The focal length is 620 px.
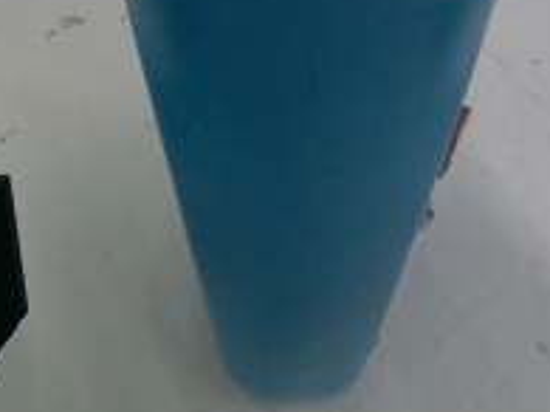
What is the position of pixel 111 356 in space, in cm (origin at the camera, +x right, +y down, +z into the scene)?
(-4.8, 4.4, 18.3)

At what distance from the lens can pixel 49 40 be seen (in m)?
0.242

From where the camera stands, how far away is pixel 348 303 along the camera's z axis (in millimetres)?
113

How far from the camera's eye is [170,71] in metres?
0.064

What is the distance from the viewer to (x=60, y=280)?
19.4 centimetres

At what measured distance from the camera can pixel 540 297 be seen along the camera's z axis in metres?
0.191

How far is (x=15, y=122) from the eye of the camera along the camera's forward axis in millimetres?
223

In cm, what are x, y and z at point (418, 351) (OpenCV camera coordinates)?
(4.2, 4.2, 18.4)

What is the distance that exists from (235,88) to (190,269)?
14.0cm

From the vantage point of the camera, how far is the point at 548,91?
0.229 metres

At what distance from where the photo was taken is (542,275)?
0.195 metres

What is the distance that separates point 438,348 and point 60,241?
123 millimetres

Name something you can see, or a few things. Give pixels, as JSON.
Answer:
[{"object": "blue bottle", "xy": [303, 105]}]

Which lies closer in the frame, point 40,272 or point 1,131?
point 40,272

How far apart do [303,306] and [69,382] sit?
9.9 centimetres

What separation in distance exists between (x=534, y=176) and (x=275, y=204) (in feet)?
0.524

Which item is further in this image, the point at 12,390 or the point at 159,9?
the point at 12,390

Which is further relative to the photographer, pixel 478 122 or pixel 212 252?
pixel 478 122
